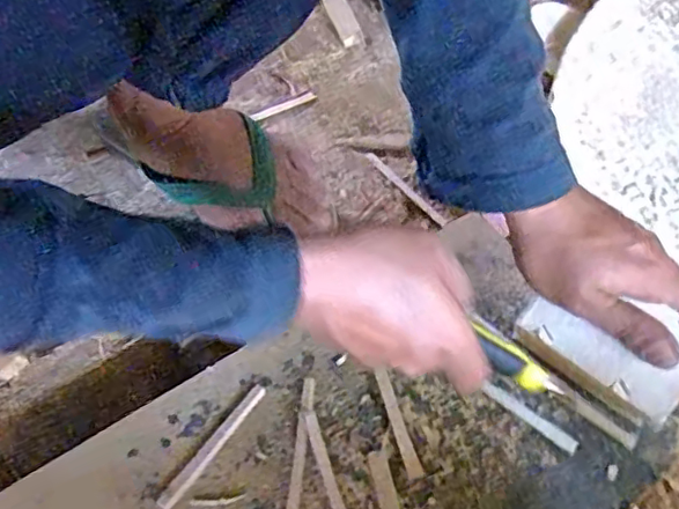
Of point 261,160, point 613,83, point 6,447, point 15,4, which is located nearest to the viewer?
point 15,4

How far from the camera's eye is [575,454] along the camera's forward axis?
42.0 centimetres

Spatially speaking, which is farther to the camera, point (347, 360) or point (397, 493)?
point (347, 360)

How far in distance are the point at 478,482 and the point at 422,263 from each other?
0.159m

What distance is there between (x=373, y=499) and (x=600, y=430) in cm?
15.1

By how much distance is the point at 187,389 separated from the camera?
427mm

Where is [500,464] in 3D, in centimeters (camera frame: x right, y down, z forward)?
(9.7, 12.7, 41.2)

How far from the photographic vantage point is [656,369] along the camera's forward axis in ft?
1.297

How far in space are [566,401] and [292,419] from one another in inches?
6.95

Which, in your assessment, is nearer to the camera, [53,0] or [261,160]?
[53,0]

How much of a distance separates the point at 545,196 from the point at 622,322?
0.282 ft

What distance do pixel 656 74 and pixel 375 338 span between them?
1.420 feet

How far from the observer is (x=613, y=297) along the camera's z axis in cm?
39.3

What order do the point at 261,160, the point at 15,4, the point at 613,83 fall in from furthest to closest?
the point at 613,83 > the point at 261,160 > the point at 15,4

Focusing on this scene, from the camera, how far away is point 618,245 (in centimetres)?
38.9

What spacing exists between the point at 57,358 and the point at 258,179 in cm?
19.4

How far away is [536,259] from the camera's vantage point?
404mm

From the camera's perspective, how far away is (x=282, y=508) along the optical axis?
0.389 metres

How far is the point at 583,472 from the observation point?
0.414m

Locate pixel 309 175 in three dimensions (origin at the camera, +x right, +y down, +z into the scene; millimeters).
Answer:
(-24, -63, 533)

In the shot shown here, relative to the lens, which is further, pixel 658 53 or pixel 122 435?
pixel 658 53

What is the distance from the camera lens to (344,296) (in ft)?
1.029

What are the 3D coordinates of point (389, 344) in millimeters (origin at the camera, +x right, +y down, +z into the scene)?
(24, 44, 330)
